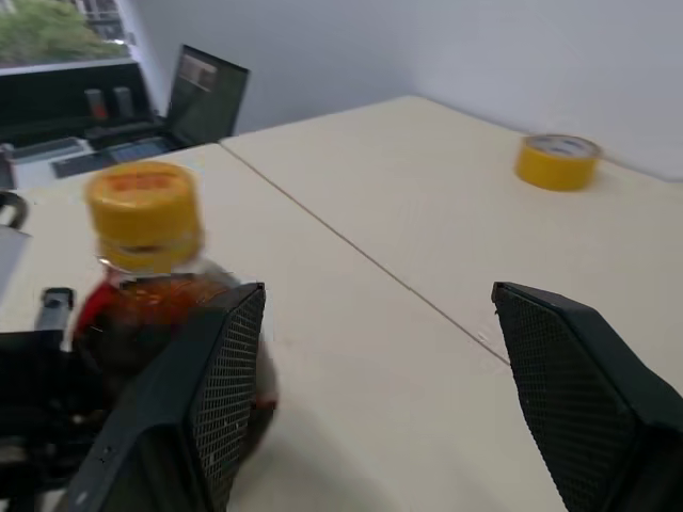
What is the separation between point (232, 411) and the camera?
7.7 centimetres

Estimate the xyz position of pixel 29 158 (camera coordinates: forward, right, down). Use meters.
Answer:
(0.939, -0.703, -0.223)

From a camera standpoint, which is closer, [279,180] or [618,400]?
[618,400]

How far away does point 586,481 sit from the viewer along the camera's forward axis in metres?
0.07

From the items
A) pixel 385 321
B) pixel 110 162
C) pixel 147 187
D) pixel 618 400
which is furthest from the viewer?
pixel 110 162

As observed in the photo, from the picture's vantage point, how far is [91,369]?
5.12 inches

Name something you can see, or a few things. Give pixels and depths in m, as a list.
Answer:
- cap (142, 209): 0.107 m

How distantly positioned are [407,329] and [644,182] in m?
0.42

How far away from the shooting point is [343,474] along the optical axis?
22.7cm

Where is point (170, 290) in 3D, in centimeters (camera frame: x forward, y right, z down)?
(12.5, -5.1, 1.0)

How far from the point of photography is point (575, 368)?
0.07 metres

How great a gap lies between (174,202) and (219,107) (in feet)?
2.73

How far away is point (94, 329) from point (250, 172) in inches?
17.08

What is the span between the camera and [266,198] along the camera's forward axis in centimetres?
48.1

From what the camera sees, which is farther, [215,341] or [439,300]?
[439,300]

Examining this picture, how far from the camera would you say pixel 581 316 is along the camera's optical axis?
0.08 m

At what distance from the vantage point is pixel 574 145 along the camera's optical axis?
51.9cm

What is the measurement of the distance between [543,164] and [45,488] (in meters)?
0.53
